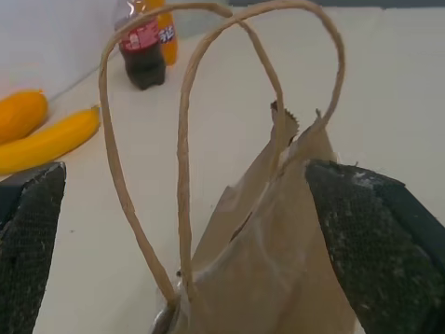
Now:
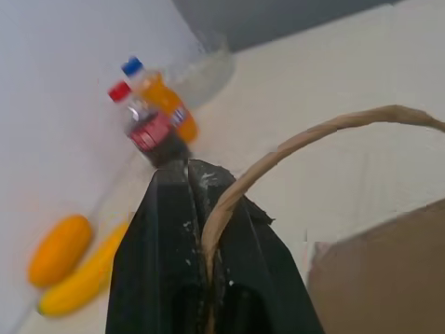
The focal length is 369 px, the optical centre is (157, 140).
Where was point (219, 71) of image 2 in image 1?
[213, 14]
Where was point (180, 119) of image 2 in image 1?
[167, 38]
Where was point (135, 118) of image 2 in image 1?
[130, 15]
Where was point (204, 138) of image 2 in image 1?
[179, 68]
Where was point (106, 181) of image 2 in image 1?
[72, 75]
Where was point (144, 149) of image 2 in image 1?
[127, 50]
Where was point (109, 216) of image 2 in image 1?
[67, 106]
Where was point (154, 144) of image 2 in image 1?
[138, 47]
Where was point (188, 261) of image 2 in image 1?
on the gripper
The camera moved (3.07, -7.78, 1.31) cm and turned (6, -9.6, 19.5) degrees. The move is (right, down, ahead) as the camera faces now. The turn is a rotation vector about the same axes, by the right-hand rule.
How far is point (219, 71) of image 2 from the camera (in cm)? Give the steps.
Same point in image 1: (213, 14)
Lens distortion: small
With the camera's turn undone = (213, 14) rotated by (-6, 9.6, -19.5) degrees = (235, 30)
Parallax in y = 30 − 71 = -41 px
Pixels from centre = 30 − 140 = -110 px
Depth = (focal length × move down − pixels from centre × move ahead) / parallax = (369 × (-7.78) − (-110) × 1.31) / (-41) = (-2870.82 − (-144.1)) / (-41) = -2726.72 / (-41) = 66.5 cm
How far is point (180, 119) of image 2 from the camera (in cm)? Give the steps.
Same point in image 1: (167, 38)
Lens distortion: small
With the camera's turn undone = (167, 38) rotated by (-6, 9.6, -19.5) degrees = (200, 69)
Parallax in y = 69 − 119 = -50 px
Pixels from centre = 69 − 140 = -71 px
Depth = (focal length × move down − pixels from centre × move ahead) / parallax = (369 × (-7.78) − (-71) × 1.31) / (-50) = (-2870.82 − (-93.01)) / (-50) = -2777.81 / (-50) = 55.6 cm
